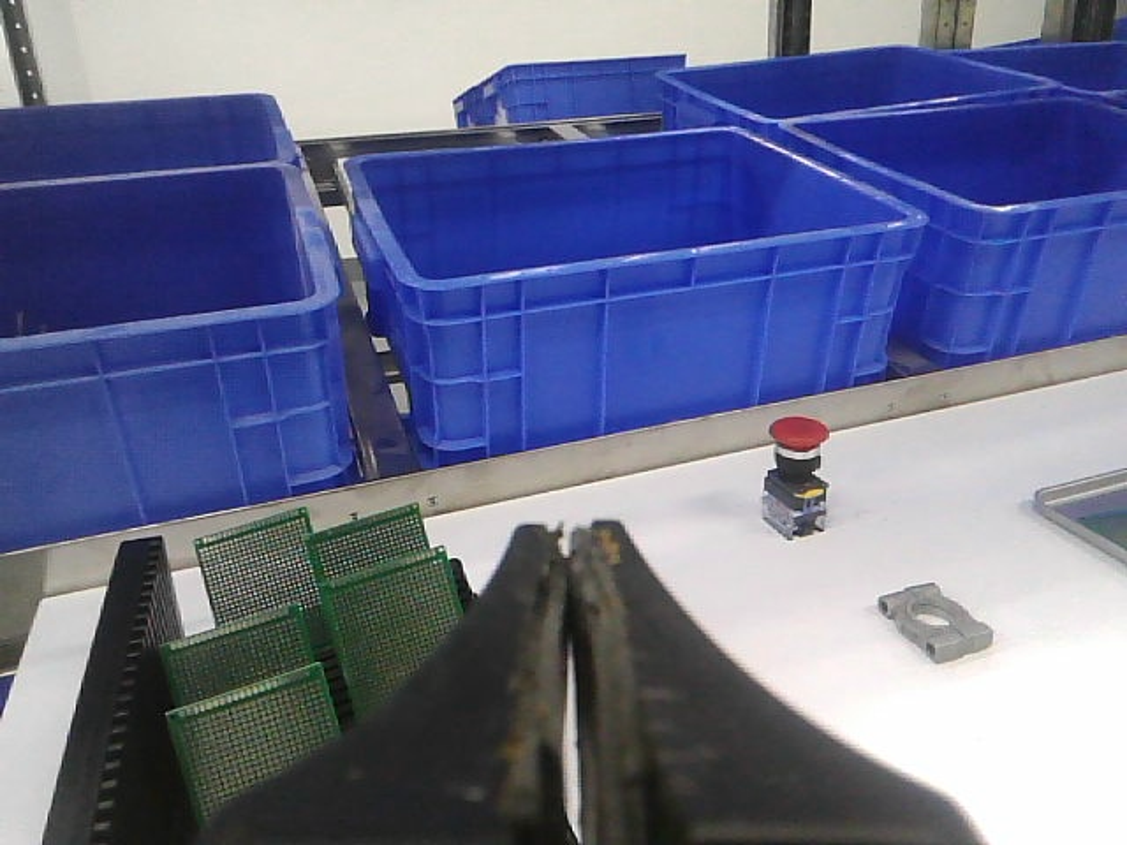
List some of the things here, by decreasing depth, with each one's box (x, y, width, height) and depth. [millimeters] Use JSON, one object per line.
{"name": "blue plastic bin", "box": [454, 55, 231, 72], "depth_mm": 1844}
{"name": "blue plastic bin", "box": [960, 40, 167, 62], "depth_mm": 1403}
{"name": "blue plastic bin", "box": [659, 46, 392, 93], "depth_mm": 1297}
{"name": "blue plastic bin", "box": [0, 95, 301, 88], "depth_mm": 1036}
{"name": "blue plastic bin", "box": [789, 97, 338, 269], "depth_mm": 738}
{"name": "blue plastic bin", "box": [345, 129, 579, 336], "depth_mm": 598}
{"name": "blue plastic bin", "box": [0, 165, 352, 386], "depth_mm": 526}
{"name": "gray metal bracket", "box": [877, 583, 116, 81], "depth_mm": 505}
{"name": "green mesh panel", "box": [194, 509, 125, 119], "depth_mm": 467}
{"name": "green mesh panel", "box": [306, 503, 124, 78], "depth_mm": 447}
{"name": "green mesh panel", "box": [320, 549, 141, 169], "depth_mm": 407}
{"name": "green mesh panel", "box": [160, 606, 155, 100], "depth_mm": 386}
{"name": "green mesh panel", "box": [167, 664, 173, 158], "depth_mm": 344}

